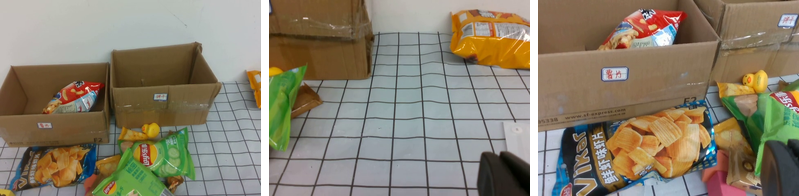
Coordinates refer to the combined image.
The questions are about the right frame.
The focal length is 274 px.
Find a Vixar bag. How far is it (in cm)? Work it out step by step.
Location: (647, 150)
Edge pixels: (556, 167), (713, 135)
Apparent span = sqrt((713 - 556)**2 + (167 - 135)**2) = 160 px
Real span ~ 23.3 cm
Depth = focal length * real span / apparent span = 274 * 23.3 / 160 = 39.9 cm
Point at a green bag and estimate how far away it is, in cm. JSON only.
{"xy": [787, 109], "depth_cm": 39.8}
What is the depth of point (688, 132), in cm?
37.7
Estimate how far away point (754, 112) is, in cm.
45.5
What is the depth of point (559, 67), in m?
0.37
